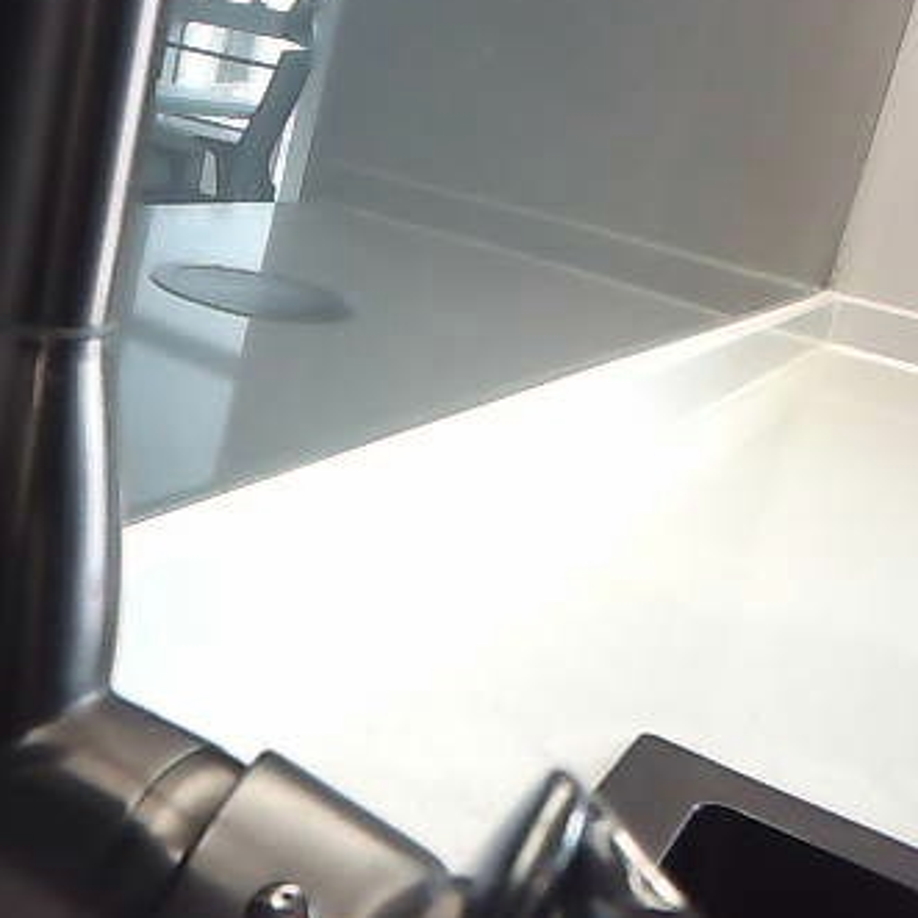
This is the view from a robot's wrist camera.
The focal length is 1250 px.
### How much reach is still needed along the approach axis to get level with the round metal cover at (x=239, y=292) (centimetres)? Leave out the unit.
26.6

